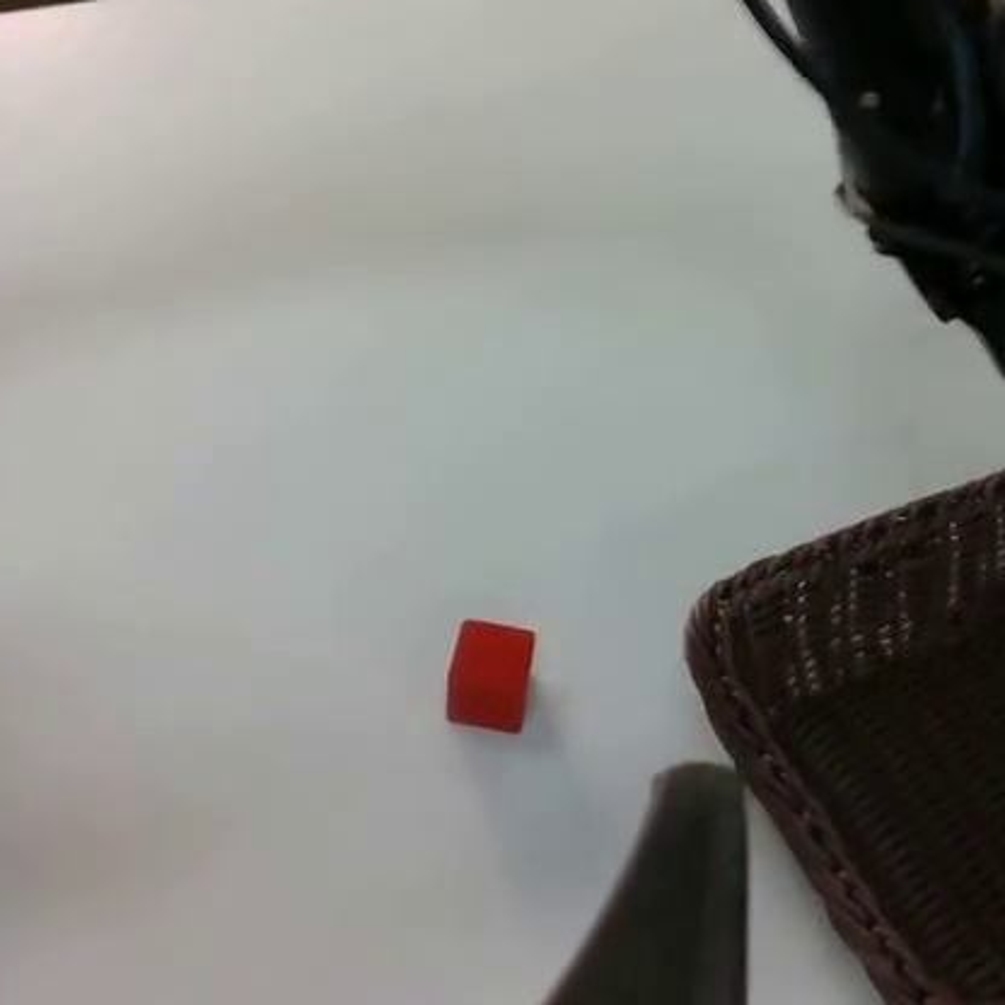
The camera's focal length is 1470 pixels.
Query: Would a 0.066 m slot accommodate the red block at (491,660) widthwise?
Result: Yep.
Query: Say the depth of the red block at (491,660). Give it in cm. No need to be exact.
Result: 57 cm.
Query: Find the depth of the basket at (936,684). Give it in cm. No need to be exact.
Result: 61 cm.
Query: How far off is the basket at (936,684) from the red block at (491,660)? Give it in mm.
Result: 186 mm.
